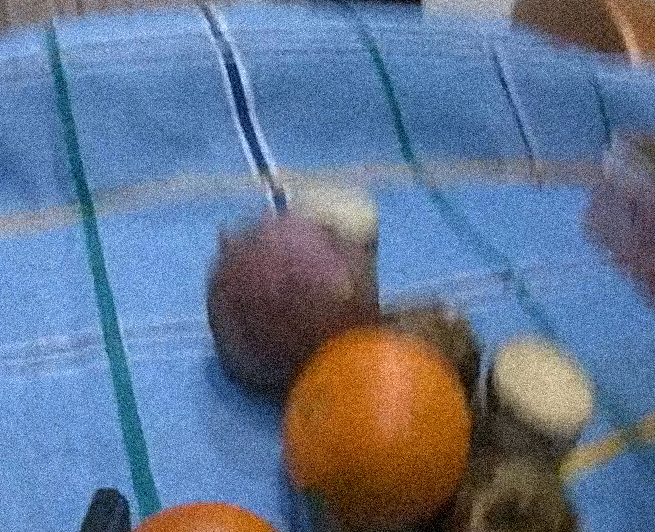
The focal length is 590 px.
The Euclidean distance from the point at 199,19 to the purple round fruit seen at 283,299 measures 19.1 centimetres.
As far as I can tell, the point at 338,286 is 14.8 centimetres from the camera.
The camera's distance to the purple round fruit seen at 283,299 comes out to 14.6 centimetres.
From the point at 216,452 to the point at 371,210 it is 10.0 centimetres.
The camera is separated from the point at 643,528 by 14.7 centimetres.
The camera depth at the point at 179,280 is 20.0 centimetres.
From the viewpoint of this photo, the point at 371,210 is 20.5 centimetres away.
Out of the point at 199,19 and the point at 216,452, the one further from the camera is the point at 199,19.
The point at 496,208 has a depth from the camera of 27.7 centimetres.
